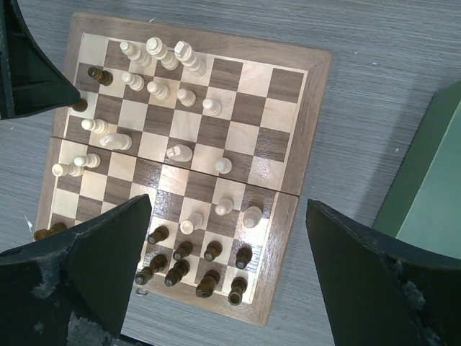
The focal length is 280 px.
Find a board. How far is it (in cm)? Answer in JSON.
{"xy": [268, 84], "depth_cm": 27.9}
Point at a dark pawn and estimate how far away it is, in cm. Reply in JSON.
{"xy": [181, 267], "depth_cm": 29.0}
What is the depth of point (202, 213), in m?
0.295
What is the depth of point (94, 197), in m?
0.316
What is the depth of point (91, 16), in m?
0.309
